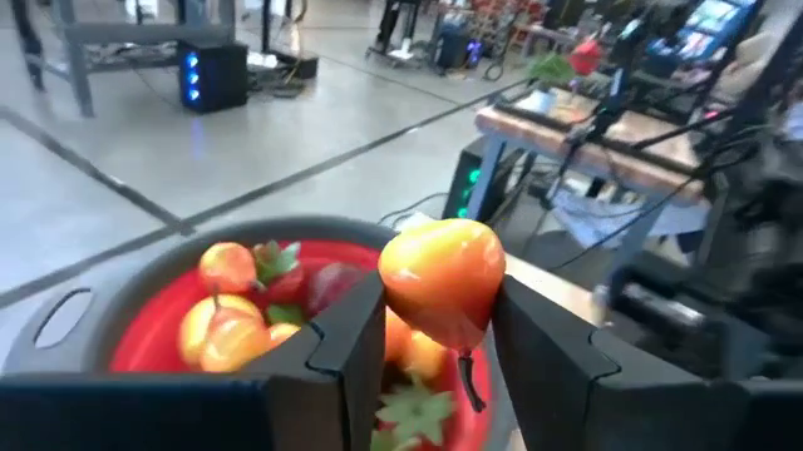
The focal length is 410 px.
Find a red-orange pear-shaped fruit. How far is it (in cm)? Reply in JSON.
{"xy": [442, 262], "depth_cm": 9.1}
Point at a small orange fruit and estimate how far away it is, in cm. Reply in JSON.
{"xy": [424, 352], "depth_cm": 22.7}
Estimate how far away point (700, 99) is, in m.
2.07
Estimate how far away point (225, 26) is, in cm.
321.3
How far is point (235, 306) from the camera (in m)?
0.21
